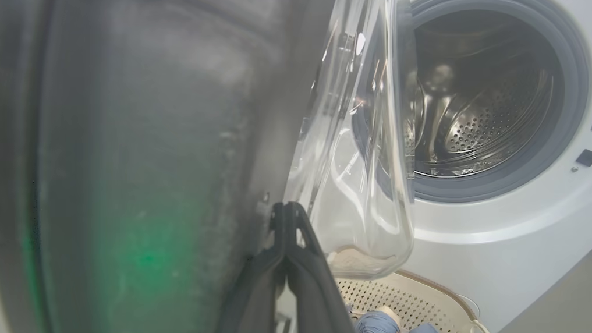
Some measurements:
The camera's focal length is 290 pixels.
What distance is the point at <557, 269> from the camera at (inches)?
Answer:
18 inches
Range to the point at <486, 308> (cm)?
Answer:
55 centimetres
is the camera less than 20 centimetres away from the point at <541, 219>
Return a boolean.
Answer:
False
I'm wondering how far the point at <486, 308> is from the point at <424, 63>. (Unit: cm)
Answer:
48 centimetres
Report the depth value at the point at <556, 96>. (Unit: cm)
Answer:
38 centimetres
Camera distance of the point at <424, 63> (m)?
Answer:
0.44 metres
